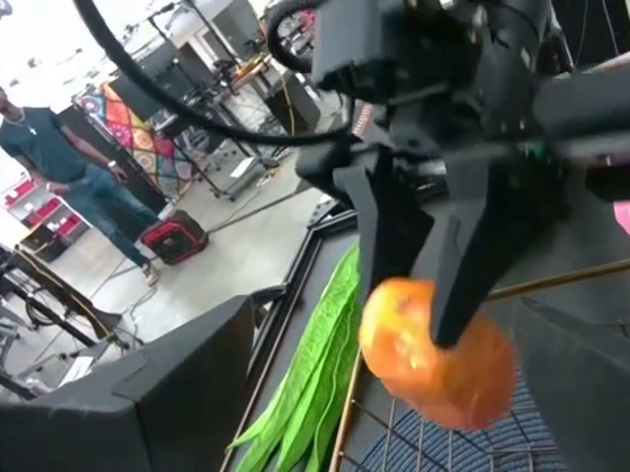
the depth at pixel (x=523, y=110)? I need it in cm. 19.1
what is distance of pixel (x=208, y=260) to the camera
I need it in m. 3.407
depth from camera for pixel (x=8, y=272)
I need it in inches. 112.0
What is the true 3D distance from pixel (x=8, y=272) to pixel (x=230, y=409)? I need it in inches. 132.9
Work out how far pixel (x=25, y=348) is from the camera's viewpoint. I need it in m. 3.201
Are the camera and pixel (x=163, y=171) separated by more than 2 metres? Yes.
